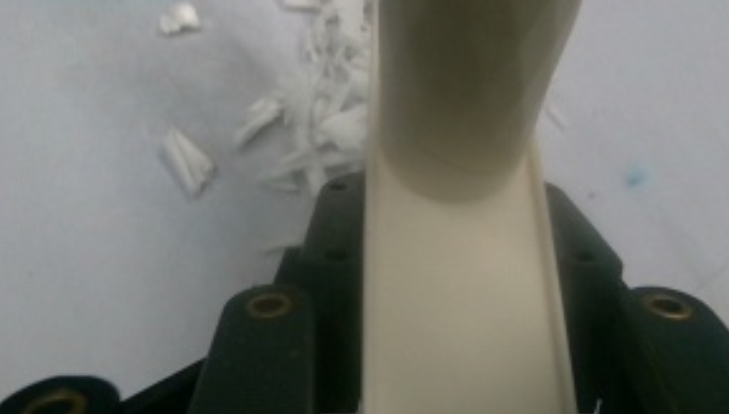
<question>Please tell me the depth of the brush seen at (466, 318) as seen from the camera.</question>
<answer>3.0 in</answer>
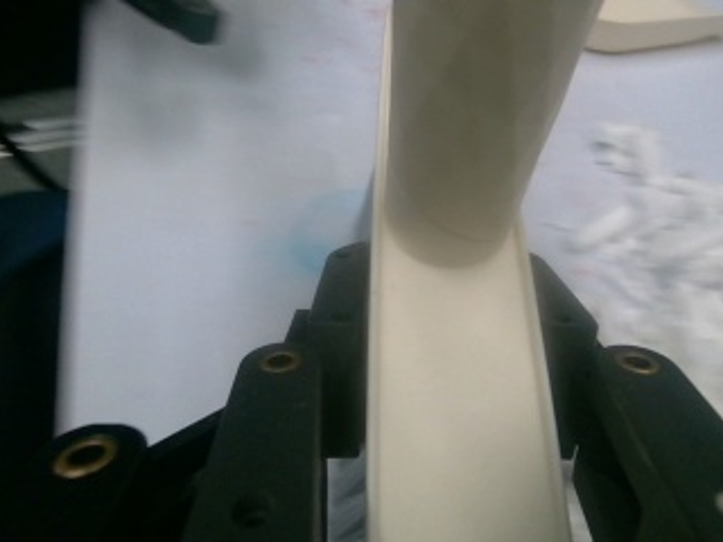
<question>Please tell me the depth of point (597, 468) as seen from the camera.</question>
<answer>2.6 in</answer>
